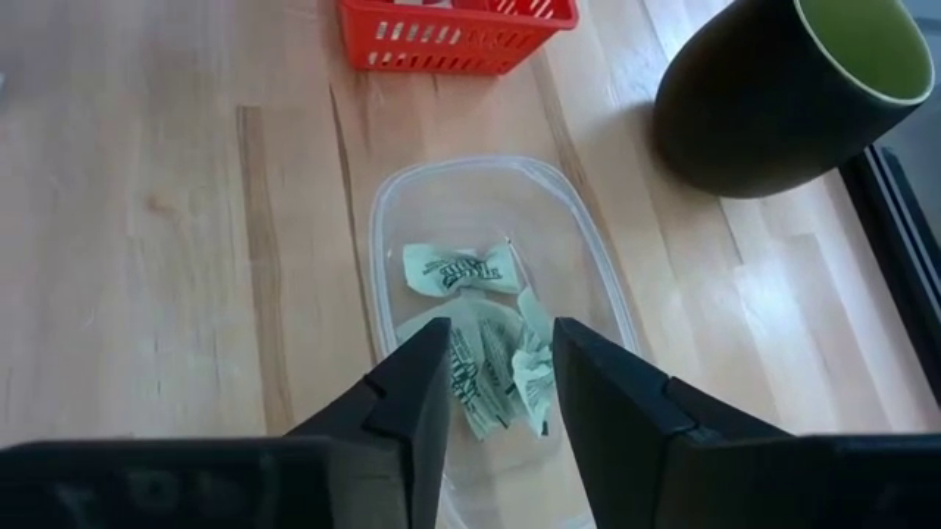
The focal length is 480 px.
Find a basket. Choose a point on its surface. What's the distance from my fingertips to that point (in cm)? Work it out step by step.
Where the fingertips would meet: at (514, 345), depth ≈ 10.9 cm
Basket: at (478, 37), depth ≈ 22.6 cm
Ahead = object depth - fingertip depth = 22.6 - 10.9 = 11.7 cm
Right of the fingertips ≈ -0.5 cm
Down from the fingertips ≈ -12.5 cm
Total distance = √(ahead² + right² + down²) = √(11.7² + (-0.5)² + (-12.5)²) = 17.1 cm
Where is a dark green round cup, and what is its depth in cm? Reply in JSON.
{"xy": [799, 75], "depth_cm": 20.7}
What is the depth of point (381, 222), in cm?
22.1
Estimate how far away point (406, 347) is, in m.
0.089
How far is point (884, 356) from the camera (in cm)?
30.8
